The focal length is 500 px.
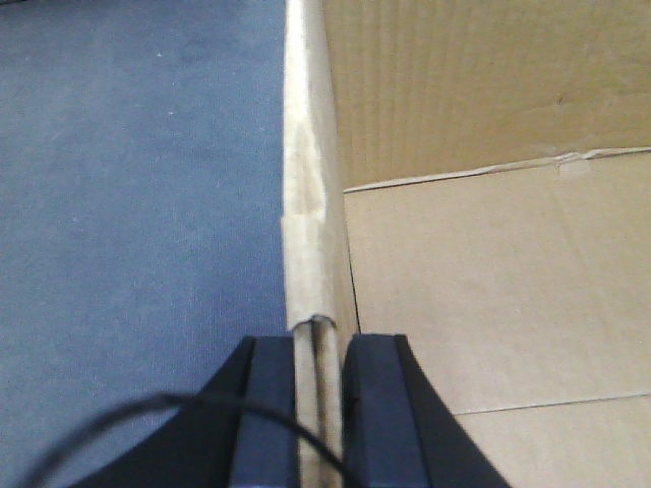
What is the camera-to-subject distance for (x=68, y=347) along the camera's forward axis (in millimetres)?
425

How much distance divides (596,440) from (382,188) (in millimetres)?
188

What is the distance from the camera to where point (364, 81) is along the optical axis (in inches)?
10.42

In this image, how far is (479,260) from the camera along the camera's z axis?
31.4cm

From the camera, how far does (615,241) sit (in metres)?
0.31

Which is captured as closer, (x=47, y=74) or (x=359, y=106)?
(x=359, y=106)

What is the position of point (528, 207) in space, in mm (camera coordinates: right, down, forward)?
(139, -10, 327)

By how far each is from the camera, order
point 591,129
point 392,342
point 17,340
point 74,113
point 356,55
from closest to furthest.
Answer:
point 392,342
point 356,55
point 591,129
point 17,340
point 74,113

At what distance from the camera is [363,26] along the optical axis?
234mm

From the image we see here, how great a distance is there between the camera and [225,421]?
7.7 cm

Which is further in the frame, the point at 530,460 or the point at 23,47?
the point at 23,47

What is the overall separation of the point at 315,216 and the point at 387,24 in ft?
0.53

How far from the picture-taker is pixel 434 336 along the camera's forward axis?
0.966ft

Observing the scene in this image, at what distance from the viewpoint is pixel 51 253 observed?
19.26 inches

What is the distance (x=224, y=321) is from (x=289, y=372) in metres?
0.34

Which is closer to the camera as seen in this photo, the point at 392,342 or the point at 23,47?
the point at 392,342

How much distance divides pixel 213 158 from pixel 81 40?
32.5 centimetres

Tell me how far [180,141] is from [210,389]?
52.3cm

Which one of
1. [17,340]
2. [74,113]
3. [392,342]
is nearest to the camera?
[392,342]

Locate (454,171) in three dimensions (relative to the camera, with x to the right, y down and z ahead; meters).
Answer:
(0.096, -0.035, 0.342)

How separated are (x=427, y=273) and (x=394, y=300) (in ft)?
0.09

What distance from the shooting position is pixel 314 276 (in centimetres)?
9.9

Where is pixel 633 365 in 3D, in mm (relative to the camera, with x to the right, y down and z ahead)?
(174, 78, 276)
